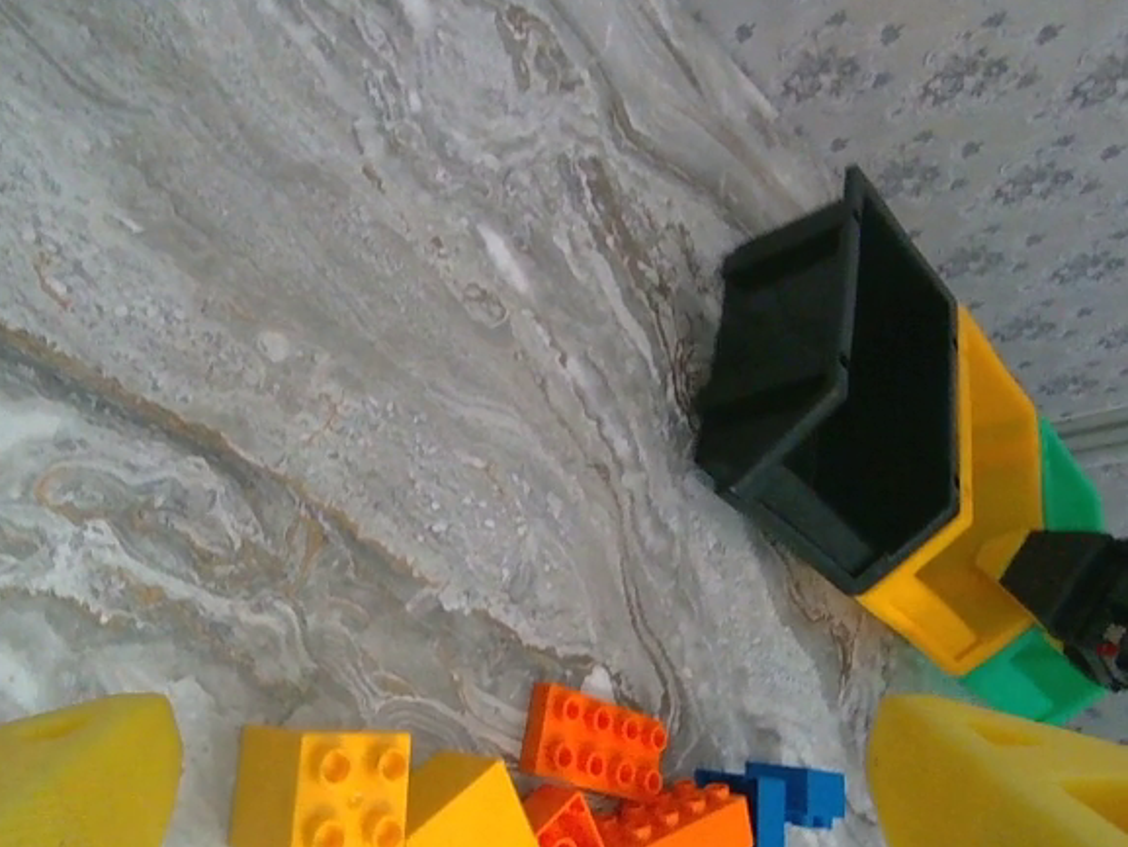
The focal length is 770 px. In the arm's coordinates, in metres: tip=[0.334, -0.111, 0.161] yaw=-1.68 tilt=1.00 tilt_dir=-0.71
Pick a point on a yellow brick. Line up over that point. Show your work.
Yellow brick: at (327, 797)
Where the gripper would land: (152, 719)
Gap right in the picture ≈ 0.033 m
Gap up in the picture ≈ -0.017 m
Picture right, in the arm's axes = (cos(yaw), sin(yaw)) = (cos(-1.68), sin(-1.68)) = (-0.109, -0.994)
Picture up, in the arm's axes = (-sin(yaw), cos(yaw)) = (0.994, -0.109)
Move = gap right · picture right + gap up · picture up = 0.033 · (-0.109, -0.994) + (-0.017) · (0.994, -0.109) = (-0.020, -0.031) m
Target = tip + move = (0.334, -0.111) + (-0.020, -0.031) = (0.314, -0.142) m
Distance to move = √((-0.020)² + (-0.031)²) = 0.037 m
Lined up before moving (within 0.02 m)? 0.037 ≥ 0.02, so no
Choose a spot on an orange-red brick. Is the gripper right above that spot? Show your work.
Orange-red brick: at (595, 738)
Where the gripper would land: (152, 719)
Gap right in the picture ≈ 0.155 m
Gap up in the picture ≈ -0.007 m
Picture right, in the arm's axes = (cos(yaw), sin(yaw)) = (cos(-1.68), sin(-1.68)) = (-0.109, -0.994)
Picture up, in the arm's axes = (-sin(yaw), cos(yaw)) = (0.994, -0.109)
Move = gap right · picture right + gap up · picture up = 0.155 · (-0.109, -0.994) + (-0.007) · (0.994, -0.109) = (-0.024, -0.153) m
Target = tip + move = (0.334, -0.111) + (-0.024, -0.153) = (0.310, -0.264) m
Distance to move = √((-0.024)² + (-0.153)²) = 0.155 m
Lined up (within 0.02 m)? 0.155 ≥ 0.02, so no
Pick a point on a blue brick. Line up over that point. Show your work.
Blue brick: at (796, 791)
Where the gripper would land: (152, 719)
Gap right in the picture ≈ 0.262 m
Gap up in the picture ≈ -0.032 m
Picture right, in the arm's axes = (cos(yaw), sin(yaw)) = (cos(-1.68), sin(-1.68)) = (-0.109, -0.994)
Picture up, in the arm's axes = (-sin(yaw), cos(yaw)) = (0.994, -0.109)
Move = gap right · picture right + gap up · picture up = 0.262 · (-0.109, -0.994) + (-0.032) · (0.994, -0.109) = (-0.060, -0.257) m
Target = tip + move = (0.334, -0.111) + (-0.060, -0.257) = (0.274, -0.368) m
Distance to move = √((-0.060)² + (-0.257)²) = 0.264 m
Lined up before moving (within 0.02 m)? 0.264 ≥ 0.02, so no
